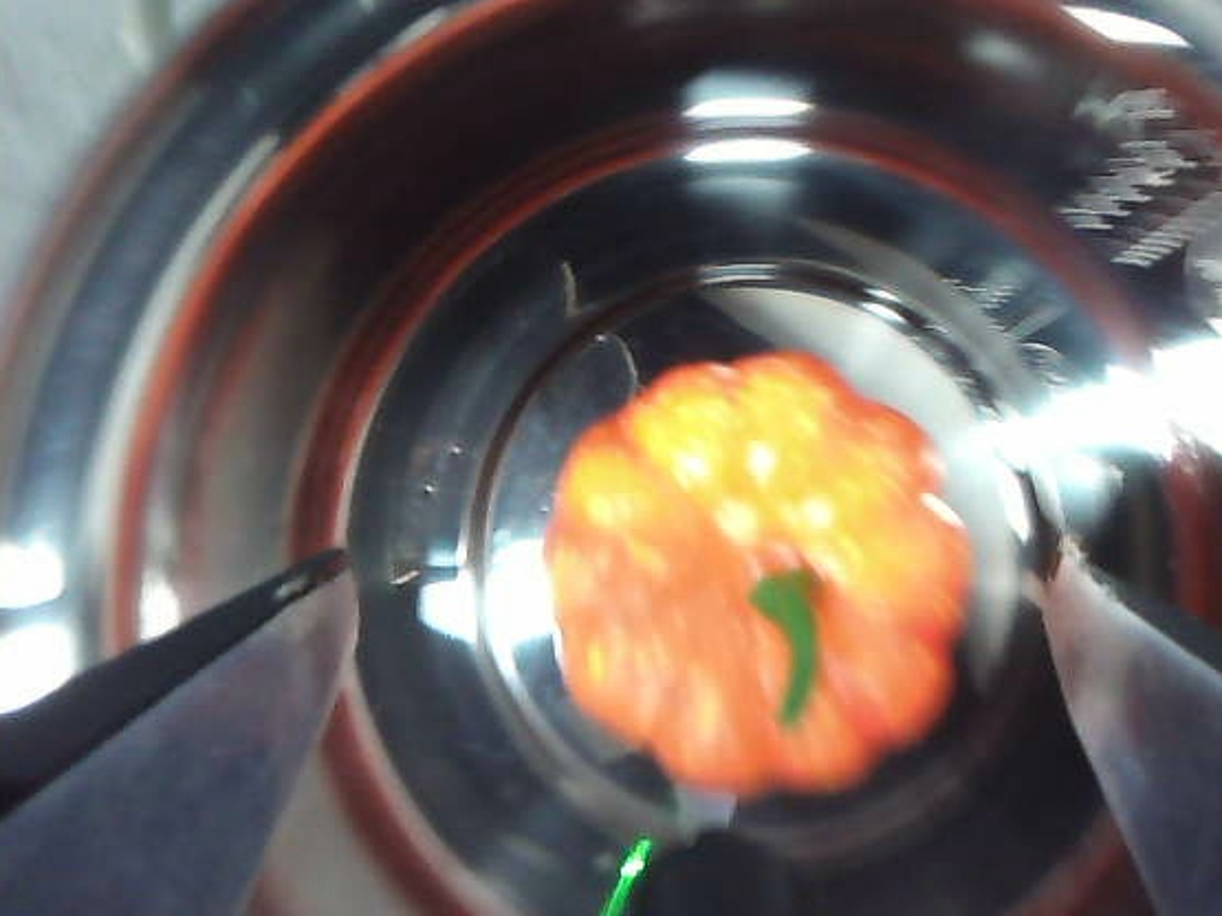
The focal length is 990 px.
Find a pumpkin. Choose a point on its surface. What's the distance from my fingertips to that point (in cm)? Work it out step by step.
Where the fingertips would meet: at (704, 576), depth: about 13.4 cm
Pumpkin: at (754, 564), depth: about 15.9 cm
Forward = object depth - fingertip depth = 15.9 - 13.4 = 2.5 cm
Right of the fingertips: about 0.8 cm
Down from the fingertips: about 0.3 cm
Straight-line distance = sqrt(forward^2 + right^2 + down^2) = sqrt(2.5^2 + 0.8^2 + 0.3^2) = 2.6 cm
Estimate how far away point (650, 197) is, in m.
0.232
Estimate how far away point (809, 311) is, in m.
0.249
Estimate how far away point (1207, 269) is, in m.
0.185
